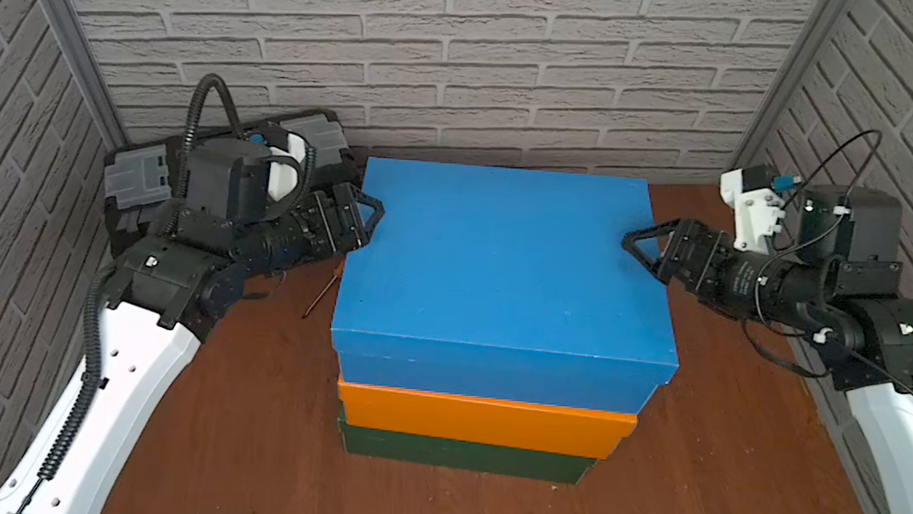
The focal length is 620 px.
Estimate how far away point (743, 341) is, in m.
0.574
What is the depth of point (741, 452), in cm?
90.0
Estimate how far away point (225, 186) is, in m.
0.495
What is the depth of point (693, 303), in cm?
62.8
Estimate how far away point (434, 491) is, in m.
0.868
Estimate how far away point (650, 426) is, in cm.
92.7
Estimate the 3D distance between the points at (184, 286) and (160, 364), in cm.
5.8
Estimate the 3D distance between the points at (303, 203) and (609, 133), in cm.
77.4
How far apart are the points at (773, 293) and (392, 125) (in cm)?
75.7
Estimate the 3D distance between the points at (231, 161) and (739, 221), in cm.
47.1
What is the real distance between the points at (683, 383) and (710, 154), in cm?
49.1
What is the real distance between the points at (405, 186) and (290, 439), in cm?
43.4
